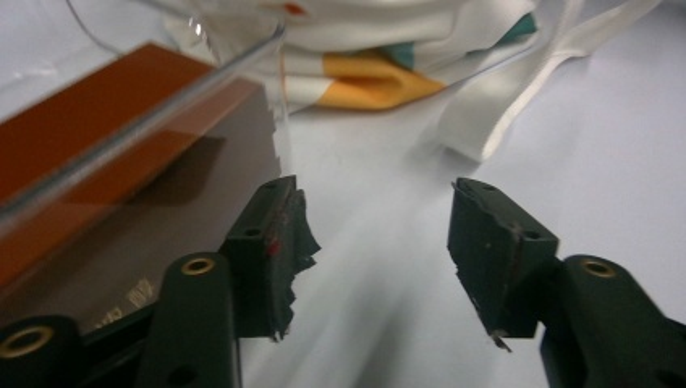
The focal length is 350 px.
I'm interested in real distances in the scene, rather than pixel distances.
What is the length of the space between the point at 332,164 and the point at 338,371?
0.091m

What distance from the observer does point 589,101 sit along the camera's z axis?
209 millimetres

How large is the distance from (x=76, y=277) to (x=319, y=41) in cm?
13.7

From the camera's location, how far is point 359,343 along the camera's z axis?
0.120 metres

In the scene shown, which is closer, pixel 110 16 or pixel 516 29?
pixel 516 29

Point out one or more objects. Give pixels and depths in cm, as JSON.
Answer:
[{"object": "brown box", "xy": [114, 162], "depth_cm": 8.4}]

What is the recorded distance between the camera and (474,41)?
16.9cm

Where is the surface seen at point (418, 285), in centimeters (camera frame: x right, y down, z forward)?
(2.9, 3.5, 13.4)

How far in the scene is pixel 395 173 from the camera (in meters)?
0.168

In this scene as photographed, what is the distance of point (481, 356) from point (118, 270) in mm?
113

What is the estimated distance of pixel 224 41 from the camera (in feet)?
0.555

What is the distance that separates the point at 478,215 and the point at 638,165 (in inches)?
5.87

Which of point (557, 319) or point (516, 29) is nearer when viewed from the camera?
point (557, 319)

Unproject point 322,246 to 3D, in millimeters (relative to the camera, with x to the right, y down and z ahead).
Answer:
(-8, 21, 142)

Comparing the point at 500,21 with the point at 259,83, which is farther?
the point at 500,21

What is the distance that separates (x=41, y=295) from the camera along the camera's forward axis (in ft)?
0.223

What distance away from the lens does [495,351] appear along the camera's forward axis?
12.0 cm

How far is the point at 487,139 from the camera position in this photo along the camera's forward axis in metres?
0.140
